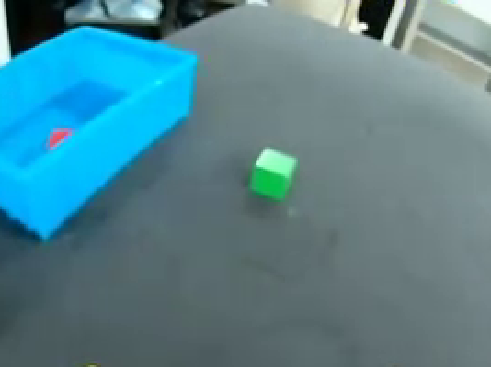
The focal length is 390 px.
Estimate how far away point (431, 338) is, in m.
0.271
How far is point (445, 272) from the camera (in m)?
0.321
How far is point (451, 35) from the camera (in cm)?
222.8
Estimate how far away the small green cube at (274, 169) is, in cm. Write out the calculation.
True size ≈ 3.9 cm
Edges: (266, 195), (280, 153)
Apparent size = √((280 - 266)² + (195 - 153)²) = 44 px
Distance = focal length × true size / apparent size = 390 × 3.9 / 44 = 34.6 cm
